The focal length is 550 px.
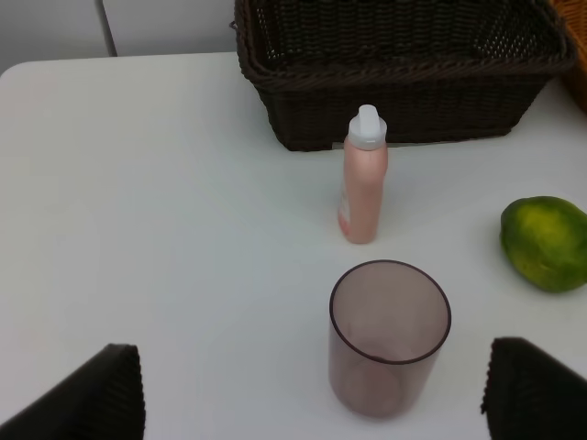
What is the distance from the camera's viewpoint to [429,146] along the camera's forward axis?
0.552 m

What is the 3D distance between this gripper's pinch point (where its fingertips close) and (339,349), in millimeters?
201

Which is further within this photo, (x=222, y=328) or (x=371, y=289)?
(x=222, y=328)

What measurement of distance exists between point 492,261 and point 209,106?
0.323 meters

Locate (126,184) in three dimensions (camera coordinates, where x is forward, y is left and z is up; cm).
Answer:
(51.4, 15.8, 3.6)

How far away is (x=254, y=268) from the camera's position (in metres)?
0.454

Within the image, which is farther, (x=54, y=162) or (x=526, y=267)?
(x=54, y=162)

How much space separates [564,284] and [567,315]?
0.030 m

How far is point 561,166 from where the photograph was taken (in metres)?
0.533

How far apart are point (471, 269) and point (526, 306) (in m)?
0.049

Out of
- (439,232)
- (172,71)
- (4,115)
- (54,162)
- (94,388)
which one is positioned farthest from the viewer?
(172,71)

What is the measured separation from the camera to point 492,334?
0.417 metres

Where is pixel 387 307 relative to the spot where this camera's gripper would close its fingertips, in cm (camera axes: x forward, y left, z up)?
(24.4, -5.5, -2.5)

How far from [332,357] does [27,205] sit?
315 mm

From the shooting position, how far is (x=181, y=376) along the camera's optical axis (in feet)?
1.290

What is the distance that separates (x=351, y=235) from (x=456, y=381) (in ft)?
0.461

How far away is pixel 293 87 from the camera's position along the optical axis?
0.461 m

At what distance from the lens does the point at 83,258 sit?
459 mm

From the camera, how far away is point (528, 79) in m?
0.482

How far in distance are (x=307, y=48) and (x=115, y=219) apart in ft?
0.944

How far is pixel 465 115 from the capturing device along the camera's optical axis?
1.697 ft

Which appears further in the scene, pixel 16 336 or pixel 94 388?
pixel 16 336

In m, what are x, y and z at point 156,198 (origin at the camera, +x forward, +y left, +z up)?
(0.503, 0.128, 0.023)

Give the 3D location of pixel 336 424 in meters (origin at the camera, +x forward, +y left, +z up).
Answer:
(0.373, -0.025, -0.134)

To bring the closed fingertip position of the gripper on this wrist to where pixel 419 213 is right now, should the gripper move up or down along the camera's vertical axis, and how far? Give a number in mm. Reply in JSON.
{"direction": "up", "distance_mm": 39}

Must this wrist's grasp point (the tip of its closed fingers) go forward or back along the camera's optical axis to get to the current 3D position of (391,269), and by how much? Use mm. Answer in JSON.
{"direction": "forward", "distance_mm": 218}

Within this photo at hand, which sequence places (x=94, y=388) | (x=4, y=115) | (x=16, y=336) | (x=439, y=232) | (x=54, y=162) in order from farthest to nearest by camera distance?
(x=4, y=115) → (x=54, y=162) → (x=439, y=232) → (x=16, y=336) → (x=94, y=388)
